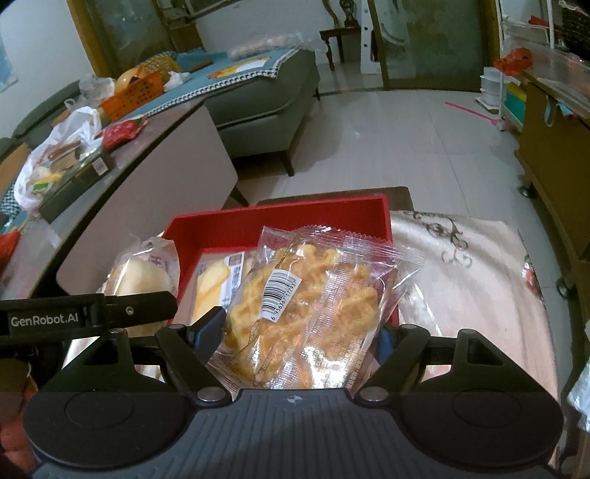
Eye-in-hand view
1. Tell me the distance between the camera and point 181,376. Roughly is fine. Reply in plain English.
6 centimetres, roughly.
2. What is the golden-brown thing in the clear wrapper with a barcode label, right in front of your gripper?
A packaged bread or pastry
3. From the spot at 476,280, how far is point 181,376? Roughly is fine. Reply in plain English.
About 30 centimetres, straight-line.
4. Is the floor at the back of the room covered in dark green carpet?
No, the floor there is pale, shiny tile.
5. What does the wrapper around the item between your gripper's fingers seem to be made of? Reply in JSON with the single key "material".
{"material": "clear plastic"}
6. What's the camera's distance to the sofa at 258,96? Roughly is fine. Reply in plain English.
Depth: 72 centimetres.
